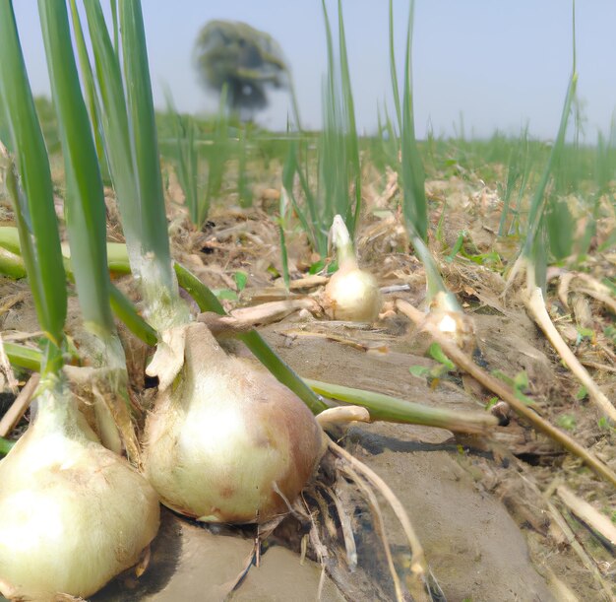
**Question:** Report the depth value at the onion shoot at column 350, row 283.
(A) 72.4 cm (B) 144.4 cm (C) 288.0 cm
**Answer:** (A) 72.4 cm

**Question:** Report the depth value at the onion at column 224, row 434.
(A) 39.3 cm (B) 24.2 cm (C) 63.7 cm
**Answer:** (A) 39.3 cm

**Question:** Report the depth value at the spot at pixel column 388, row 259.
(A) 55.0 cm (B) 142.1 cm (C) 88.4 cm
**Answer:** (C) 88.4 cm

